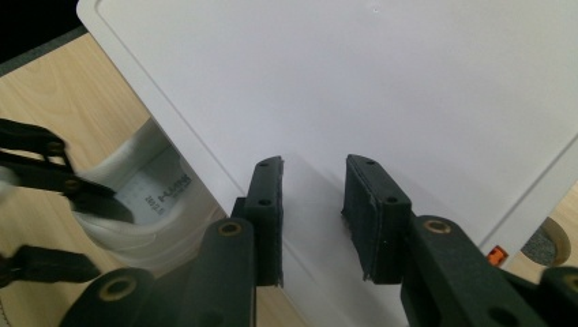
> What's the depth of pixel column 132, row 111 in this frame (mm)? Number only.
342
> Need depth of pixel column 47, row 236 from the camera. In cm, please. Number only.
27.8
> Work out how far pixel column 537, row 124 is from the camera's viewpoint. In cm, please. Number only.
13.2
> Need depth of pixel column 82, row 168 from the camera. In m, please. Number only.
0.312
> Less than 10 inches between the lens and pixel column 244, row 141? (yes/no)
yes
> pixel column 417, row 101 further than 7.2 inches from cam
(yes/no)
no
